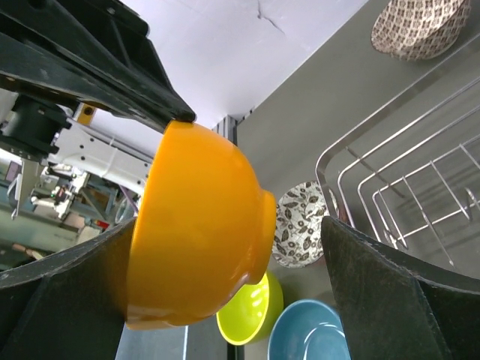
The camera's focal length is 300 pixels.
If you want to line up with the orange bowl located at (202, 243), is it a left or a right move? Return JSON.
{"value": "left"}
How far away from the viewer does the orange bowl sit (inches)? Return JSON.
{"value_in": 4.5}
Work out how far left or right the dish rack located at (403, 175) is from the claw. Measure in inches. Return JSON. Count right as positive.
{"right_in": 7.9}
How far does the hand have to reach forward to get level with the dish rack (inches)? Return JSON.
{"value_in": 5.9}
